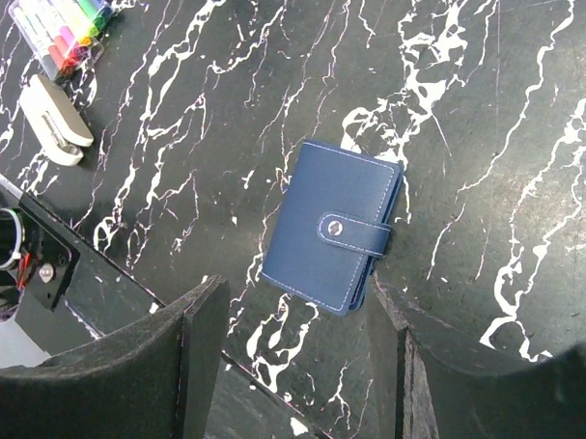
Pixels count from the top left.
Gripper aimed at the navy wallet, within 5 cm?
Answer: no
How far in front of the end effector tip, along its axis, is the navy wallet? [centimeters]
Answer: Ignoring sideways offset, the navy wallet is ahead of the fingertips along the gripper's axis by 9.4 cm.
